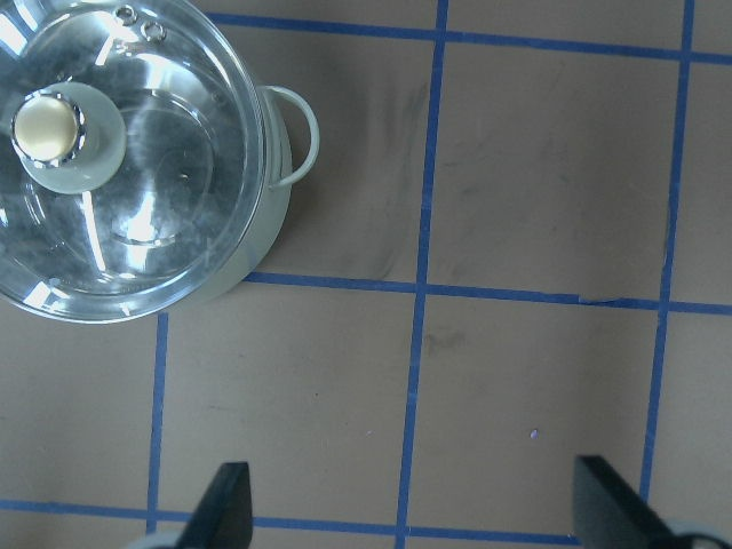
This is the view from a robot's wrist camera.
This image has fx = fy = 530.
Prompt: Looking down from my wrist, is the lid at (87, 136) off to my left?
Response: Yes.

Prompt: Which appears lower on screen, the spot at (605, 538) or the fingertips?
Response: The spot at (605, 538).

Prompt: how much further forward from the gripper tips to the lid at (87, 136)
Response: 0.166 m.

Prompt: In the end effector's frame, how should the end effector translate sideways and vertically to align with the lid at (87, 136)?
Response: 0.179 m to the left and 0.126 m up.

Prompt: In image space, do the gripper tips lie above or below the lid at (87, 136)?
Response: Below.

